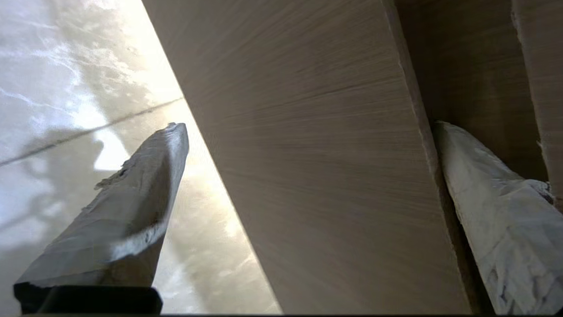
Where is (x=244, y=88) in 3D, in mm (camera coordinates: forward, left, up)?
(196, 23, 43)

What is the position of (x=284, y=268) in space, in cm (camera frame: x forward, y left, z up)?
(26.7, -0.2, -9.1)

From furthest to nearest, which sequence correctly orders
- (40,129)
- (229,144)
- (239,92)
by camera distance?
1. (40,129)
2. (229,144)
3. (239,92)

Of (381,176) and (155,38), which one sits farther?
(155,38)

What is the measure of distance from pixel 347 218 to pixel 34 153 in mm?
453

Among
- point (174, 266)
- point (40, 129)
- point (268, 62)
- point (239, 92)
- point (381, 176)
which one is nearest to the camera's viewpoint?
point (381, 176)

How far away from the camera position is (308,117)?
153 mm

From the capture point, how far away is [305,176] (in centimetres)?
17.8

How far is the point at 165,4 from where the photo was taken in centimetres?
25.3

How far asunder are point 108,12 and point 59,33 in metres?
0.074

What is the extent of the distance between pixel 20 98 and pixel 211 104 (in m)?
0.335

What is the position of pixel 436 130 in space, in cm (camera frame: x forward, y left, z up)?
(11.0, -5.4, 1.0)

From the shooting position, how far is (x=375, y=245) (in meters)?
0.151

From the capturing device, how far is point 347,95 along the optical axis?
0.126 meters

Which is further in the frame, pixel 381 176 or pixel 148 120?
pixel 148 120

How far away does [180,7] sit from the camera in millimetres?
230

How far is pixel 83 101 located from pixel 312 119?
429 mm

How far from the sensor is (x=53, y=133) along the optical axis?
43.8 cm

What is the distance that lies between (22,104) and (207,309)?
413mm

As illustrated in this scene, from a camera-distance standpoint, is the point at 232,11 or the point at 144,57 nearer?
the point at 232,11

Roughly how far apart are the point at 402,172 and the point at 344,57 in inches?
1.91

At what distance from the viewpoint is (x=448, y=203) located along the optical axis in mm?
111

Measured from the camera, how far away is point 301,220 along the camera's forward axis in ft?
0.668
